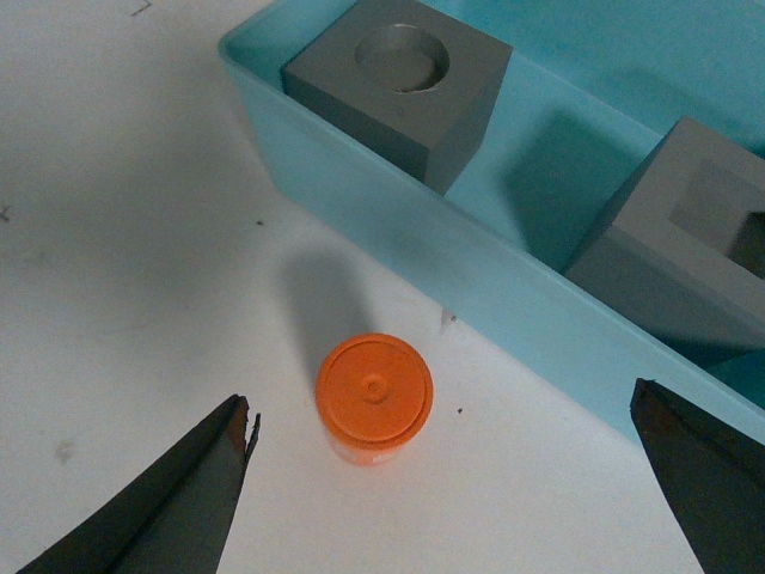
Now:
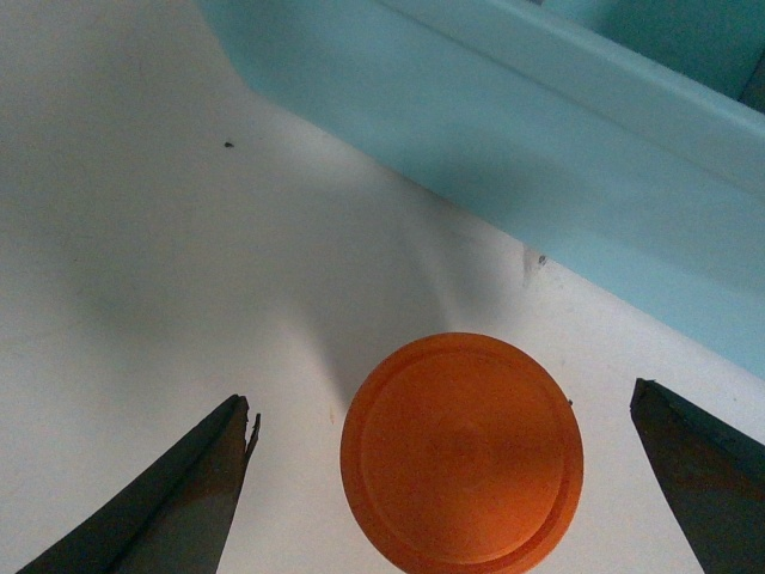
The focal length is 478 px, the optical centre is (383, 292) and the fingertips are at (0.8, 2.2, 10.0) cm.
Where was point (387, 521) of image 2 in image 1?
[338, 423]
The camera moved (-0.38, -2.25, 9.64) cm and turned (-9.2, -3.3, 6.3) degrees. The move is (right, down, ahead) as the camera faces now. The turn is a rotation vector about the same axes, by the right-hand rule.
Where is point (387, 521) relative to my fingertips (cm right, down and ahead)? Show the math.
Match in image 1: (338, 423)
Lens distortion: small
With the camera's turn undone = (338, 423) rotated by (9.2, 3.3, -6.3) degrees = (377, 346)
Shift in y = 346 - 521 = -175 px
Pixels from centre = 346 - 292 = 54 px
Depth = (focal length * move down - pixels from centre * move ahead) / shift = (478 * (-2.25) - 54 * 9.64) / (-175) = (-1075.5 - 520.56) / (-175) = -1596.06 / (-175) = 9.1 cm
Right of the camera = (x - centre x) * depth / focal length = (387 - 383) * 9.1 / 478 = 0.1 cm
Down from the camera = (y - centre y) * depth / focal length = (521 - 292) * 9.1 / 478 = 4.4 cm
Offset = (right, down, depth) - fingertips = (0.1, 4.4, 9.1) - (0.8, 2.2, 10.0) = (-0.7, 2.2, -0.9) cm
Between the fingers? maybe
